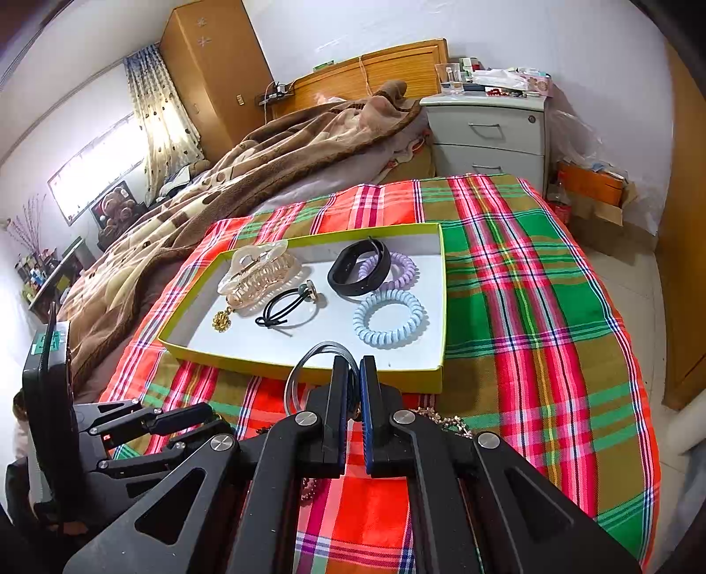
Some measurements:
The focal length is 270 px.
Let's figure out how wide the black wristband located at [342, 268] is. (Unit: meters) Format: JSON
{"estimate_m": 0.059}
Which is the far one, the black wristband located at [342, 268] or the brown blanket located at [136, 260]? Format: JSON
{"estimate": "brown blanket"}
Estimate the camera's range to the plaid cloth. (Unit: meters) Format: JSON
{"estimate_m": 0.150}
